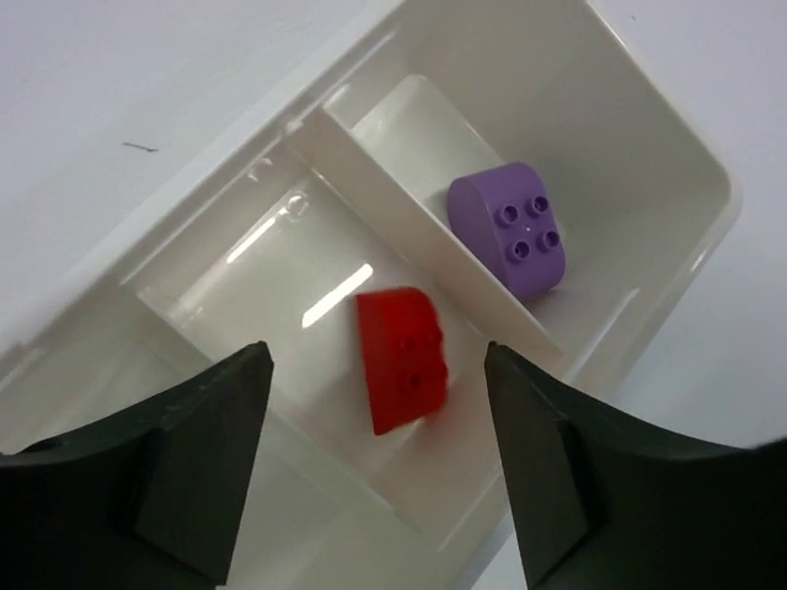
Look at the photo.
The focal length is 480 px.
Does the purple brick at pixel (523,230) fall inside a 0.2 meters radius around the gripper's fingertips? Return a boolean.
true
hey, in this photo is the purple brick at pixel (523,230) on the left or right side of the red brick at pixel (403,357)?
right
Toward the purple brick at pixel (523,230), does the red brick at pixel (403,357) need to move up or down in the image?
up
